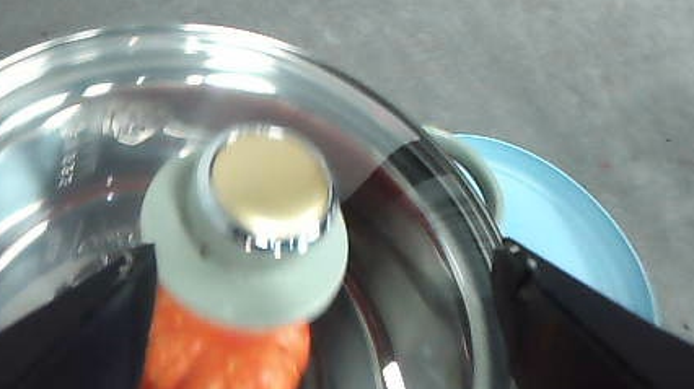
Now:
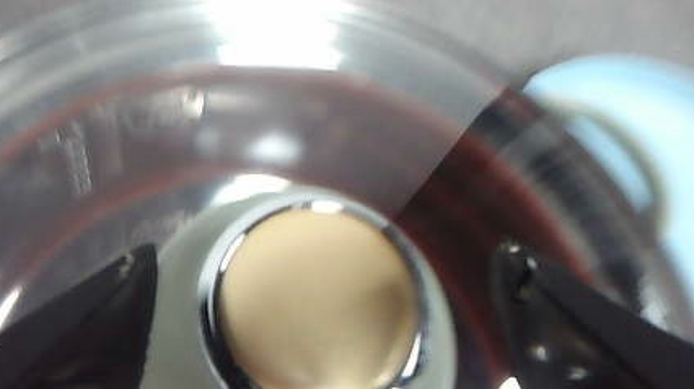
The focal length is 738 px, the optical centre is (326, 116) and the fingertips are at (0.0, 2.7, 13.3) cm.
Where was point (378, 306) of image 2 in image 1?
[304, 183]
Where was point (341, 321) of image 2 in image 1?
[283, 189]
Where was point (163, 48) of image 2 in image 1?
[146, 69]
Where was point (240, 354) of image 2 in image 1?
[225, 203]
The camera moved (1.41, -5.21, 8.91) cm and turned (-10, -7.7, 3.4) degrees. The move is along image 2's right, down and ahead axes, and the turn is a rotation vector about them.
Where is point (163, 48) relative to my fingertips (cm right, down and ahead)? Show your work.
In image 1: (146, 69)
Lens distortion: small
Without the rotation = (146, 69) rotated by (10, 7.7, -3.4) degrees = (239, -53)
Parallax in y = -53 − 48 = -101 px
Pixels from centre = -53 − 116 = -169 px
Depth = (focal length × move down − pixels from centre × move ahead) / parallax = (738 × (-5.21) − (-169) × 8.91) / (-101) = (-3844.98 − (-1505.79)) / (-101) = -2339.19 / (-101) = 23.2 cm
Right of the camera = (x − centre x) × depth / focal length = (163 − 326) × 23.2 / 738 = -5.1 cm
Down from the camera = (y − centre y) × depth / focal length = (48 − 116) × 23.2 / 738 = -2.1 cm
Offset = (right, down, depth) − fingertips = (-5.1, -2.1, 23.2) − (0.0, 2.7, 13.3) = (-5.1, -4.8, 9.9) cm
Is that point where the fingertips would close? no
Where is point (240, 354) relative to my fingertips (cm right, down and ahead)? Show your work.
In image 1: (225, 203)
Lens distortion: small
Without the rotation = (225, 203) rotated by (10, 7.7, -3.4) degrees = (327, 76)
Parallax in y = 76 − 354 = -278 px
Pixels from centre = 76 − 116 = -40 px
Depth = (focal length × move down − pixels from centre × move ahead) / parallax = (738 × (-5.21) − (-40) × 8.91) / (-278) = (-3844.98 − (-356.4)) / (-278) = -3488.58 / (-278) = 12.5 cm
Right of the camera = (x − centre x) × depth / focal length = (240 − 326) × 12.5 / 738 = -1.5 cm
Down from the camera = (y − centre y) × depth / focal length = (354 − 116) × 12.5 / 738 = 4.0 cm
Offset = (right, down, depth) − fingertips = (-1.5, 4.0, 12.5) − (0.0, 2.7, 13.3) = (-1.5, 1.3, -0.8) cm
Is that point where the fingertips would close? yes
